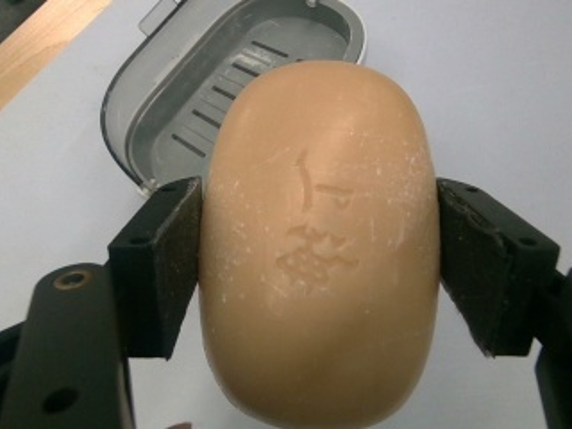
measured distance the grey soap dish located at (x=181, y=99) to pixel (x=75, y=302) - 0.152 meters
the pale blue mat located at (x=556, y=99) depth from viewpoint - 0.210 meters
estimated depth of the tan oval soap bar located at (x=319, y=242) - 0.076 meters
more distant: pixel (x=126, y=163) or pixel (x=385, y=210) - Pixel (x=126, y=163)
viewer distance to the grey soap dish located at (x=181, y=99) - 0.197 meters
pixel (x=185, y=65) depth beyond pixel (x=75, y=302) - 0.129 meters
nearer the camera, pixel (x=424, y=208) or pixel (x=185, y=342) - Pixel (x=424, y=208)
